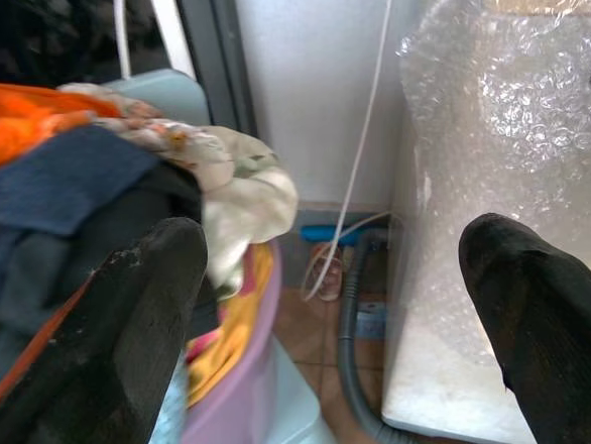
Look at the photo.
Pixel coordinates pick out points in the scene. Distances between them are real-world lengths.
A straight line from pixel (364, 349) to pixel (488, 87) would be 29 inches long.
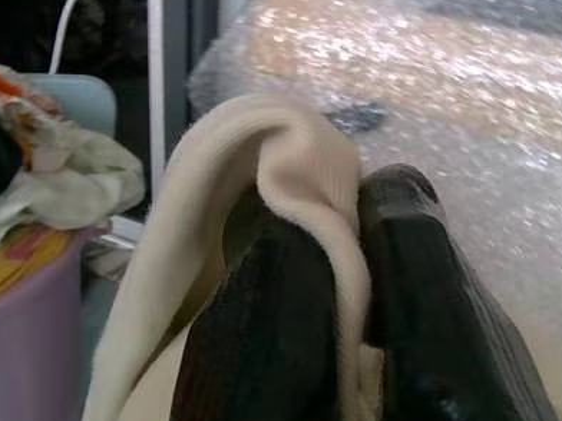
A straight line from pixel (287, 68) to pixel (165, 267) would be 12 inches long.
